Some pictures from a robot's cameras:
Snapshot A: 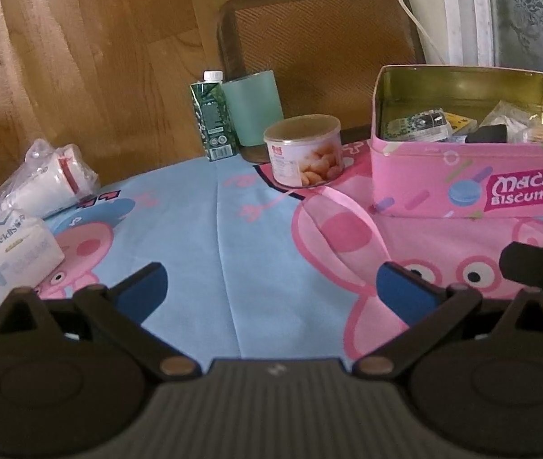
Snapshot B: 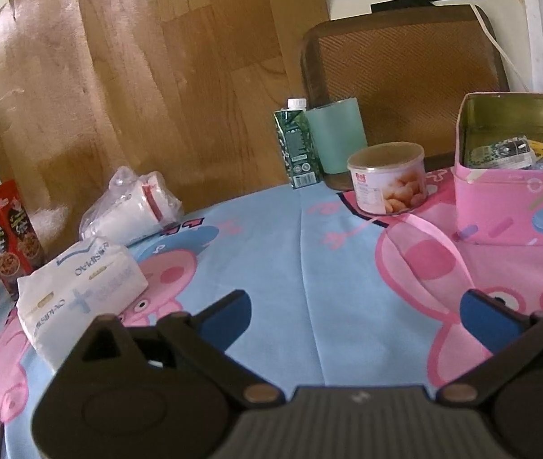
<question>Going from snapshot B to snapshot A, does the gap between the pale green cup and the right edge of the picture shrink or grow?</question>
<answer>Grow.</answer>
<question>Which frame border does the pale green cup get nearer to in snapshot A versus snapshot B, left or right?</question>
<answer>Left.</answer>
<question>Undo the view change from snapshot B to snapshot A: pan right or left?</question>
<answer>Left.</answer>
